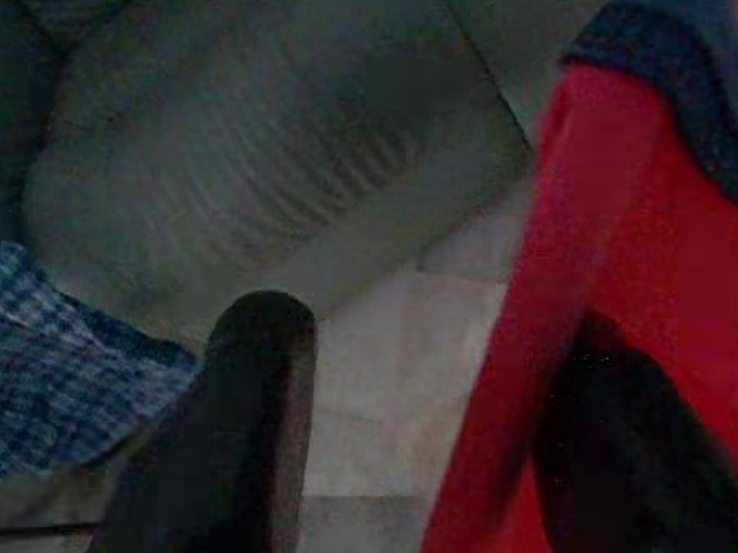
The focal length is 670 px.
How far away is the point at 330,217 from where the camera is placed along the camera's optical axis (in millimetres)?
669

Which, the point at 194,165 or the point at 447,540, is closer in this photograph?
the point at 447,540

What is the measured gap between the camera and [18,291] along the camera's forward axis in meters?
0.439

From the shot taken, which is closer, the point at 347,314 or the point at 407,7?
the point at 407,7

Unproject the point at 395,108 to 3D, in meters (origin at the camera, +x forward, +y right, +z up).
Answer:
(0.587, 0.023, 0.148)

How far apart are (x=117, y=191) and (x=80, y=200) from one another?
0.052 metres

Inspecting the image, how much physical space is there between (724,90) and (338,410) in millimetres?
848

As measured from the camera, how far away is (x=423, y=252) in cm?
89.6

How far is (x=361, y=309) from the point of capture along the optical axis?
0.928 metres

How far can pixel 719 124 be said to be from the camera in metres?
0.084

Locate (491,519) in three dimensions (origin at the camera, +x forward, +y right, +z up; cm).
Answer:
(7.5, 1.4, -2.8)

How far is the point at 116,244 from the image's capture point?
2.131 feet

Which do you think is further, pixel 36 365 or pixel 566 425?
pixel 36 365

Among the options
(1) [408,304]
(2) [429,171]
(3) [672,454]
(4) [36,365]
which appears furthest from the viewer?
(1) [408,304]

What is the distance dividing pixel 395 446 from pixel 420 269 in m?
0.236

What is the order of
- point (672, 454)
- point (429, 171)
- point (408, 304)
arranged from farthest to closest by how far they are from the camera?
point (408, 304) → point (429, 171) → point (672, 454)

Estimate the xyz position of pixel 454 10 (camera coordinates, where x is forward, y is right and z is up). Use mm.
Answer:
(552, 71, 220)

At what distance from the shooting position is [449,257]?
87.7 centimetres

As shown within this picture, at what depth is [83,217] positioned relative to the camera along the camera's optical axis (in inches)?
26.00

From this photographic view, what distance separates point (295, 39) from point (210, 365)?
547 mm

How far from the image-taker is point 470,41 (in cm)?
56.7

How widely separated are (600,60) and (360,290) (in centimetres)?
79.2

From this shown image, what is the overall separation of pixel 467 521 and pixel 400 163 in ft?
1.930
